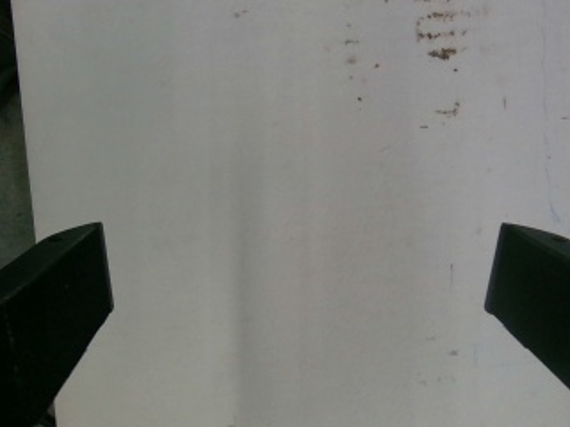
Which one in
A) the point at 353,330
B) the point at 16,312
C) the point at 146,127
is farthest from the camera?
the point at 353,330

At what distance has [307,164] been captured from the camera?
8.77 inches

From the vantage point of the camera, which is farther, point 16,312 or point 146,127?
point 146,127

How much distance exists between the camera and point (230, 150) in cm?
21.7

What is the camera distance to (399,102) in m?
0.228

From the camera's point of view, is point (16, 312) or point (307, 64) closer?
point (16, 312)

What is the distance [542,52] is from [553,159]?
64 millimetres

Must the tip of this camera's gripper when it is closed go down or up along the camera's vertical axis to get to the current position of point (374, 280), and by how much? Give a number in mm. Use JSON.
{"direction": "down", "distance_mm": 33}

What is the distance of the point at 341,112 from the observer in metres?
0.224

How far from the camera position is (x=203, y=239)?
0.715 ft

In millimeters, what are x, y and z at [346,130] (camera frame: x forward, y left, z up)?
(225, -35, 48)

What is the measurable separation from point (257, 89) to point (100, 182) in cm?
10.2

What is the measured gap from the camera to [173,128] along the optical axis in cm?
21.2

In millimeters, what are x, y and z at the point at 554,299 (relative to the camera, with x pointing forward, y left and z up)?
(80, -53, -17)

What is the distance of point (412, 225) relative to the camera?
23.3cm

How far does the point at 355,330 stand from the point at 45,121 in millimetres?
212

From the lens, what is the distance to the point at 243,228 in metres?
0.220

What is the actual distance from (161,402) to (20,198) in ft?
0.562

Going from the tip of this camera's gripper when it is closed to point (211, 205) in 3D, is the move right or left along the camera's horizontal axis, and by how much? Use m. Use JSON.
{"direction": "left", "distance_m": 0.044}

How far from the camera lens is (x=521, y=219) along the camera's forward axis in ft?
0.793

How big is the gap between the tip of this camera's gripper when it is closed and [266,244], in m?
0.111

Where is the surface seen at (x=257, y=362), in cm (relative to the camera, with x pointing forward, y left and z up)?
(22.6, 1.6, -8.7)

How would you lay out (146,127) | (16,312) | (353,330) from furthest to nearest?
(353,330) > (146,127) > (16,312)

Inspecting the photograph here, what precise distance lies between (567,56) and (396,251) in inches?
6.09

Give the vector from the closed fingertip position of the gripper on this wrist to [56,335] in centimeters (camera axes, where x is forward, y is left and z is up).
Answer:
(-4.1, 4.6, -1.7)

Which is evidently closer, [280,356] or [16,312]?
[16,312]

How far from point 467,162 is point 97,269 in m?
0.216
